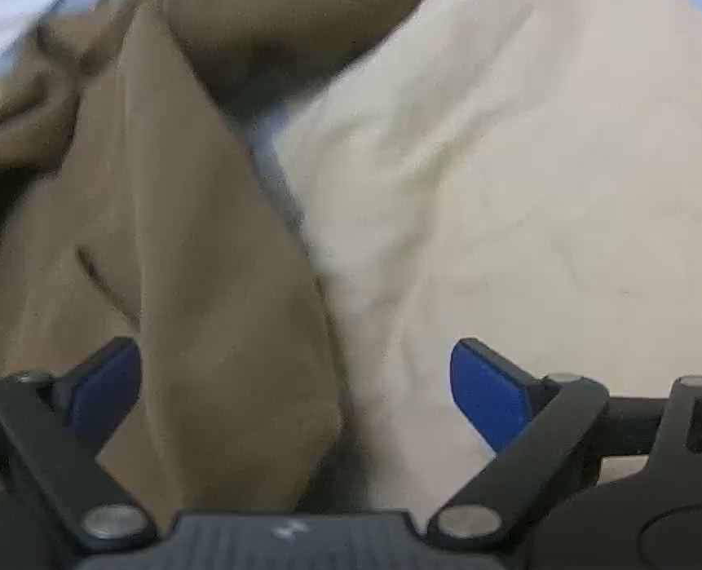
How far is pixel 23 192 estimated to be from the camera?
38.8 centimetres

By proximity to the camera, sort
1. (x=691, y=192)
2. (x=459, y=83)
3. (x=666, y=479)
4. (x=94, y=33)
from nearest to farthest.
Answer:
1. (x=666, y=479)
2. (x=691, y=192)
3. (x=459, y=83)
4. (x=94, y=33)

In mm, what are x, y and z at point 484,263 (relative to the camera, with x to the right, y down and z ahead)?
(54, -8, 239)

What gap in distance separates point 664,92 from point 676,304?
0.107 m

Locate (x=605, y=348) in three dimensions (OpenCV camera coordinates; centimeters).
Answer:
(8.9, 2.4, 20.0)

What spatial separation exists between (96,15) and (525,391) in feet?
1.810

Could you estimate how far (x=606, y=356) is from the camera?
198 mm

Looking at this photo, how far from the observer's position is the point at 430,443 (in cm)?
21.5

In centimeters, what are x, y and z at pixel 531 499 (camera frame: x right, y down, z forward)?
(2.1, 2.5, 6.6)

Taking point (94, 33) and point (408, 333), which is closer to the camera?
point (408, 333)

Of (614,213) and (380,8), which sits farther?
(380,8)

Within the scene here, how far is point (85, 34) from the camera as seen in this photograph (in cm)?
48.9

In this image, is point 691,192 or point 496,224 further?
point 496,224

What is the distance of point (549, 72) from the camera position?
272mm

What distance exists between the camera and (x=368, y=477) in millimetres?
218

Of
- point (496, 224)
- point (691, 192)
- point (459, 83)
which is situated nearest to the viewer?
point (691, 192)

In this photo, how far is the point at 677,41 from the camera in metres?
0.250

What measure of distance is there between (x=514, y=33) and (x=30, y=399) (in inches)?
11.35

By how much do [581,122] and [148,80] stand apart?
0.213 m

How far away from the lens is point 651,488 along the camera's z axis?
0.063m

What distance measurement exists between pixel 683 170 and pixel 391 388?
5.78 inches

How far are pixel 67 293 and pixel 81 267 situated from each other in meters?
0.016

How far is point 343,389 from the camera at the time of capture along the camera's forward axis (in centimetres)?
24.1
